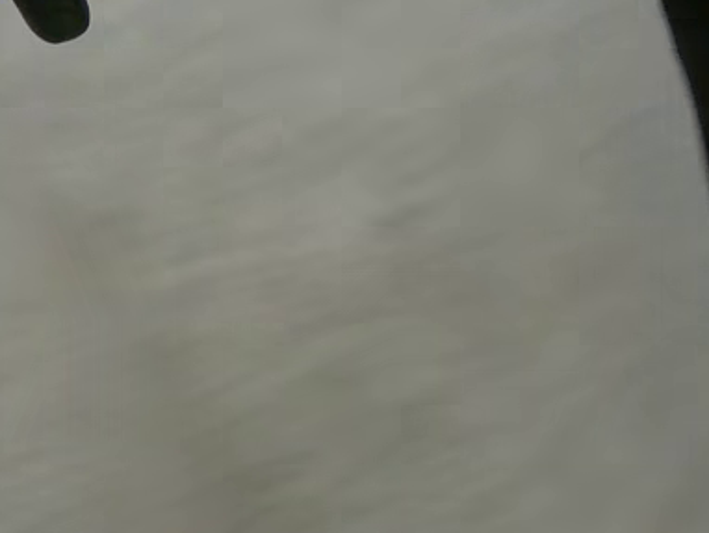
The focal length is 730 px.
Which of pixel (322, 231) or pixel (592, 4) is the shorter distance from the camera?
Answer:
Pixel (322, 231) is the nearer one.
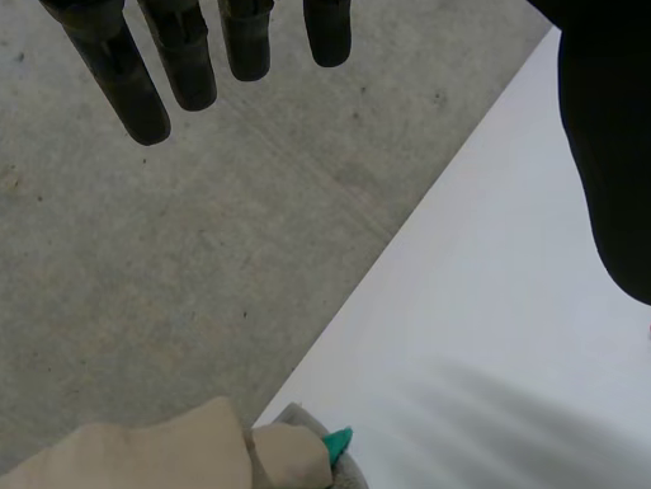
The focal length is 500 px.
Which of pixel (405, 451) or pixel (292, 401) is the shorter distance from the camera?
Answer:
Pixel (405, 451) is the nearer one.
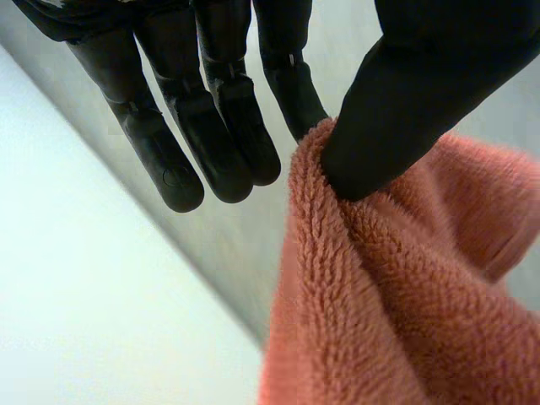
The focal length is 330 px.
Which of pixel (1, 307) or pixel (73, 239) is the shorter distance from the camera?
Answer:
Pixel (1, 307) is the nearer one.
